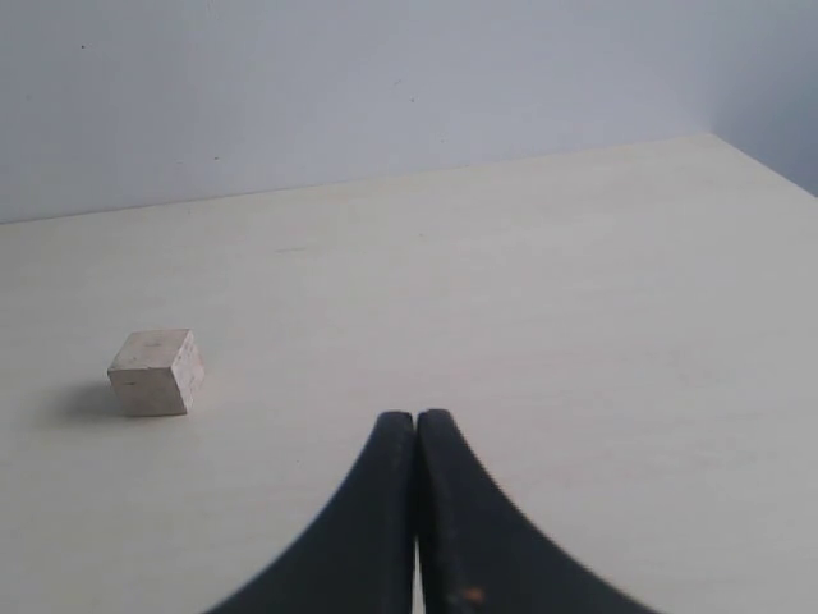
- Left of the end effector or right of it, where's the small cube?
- left
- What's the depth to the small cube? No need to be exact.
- 37 centimeters
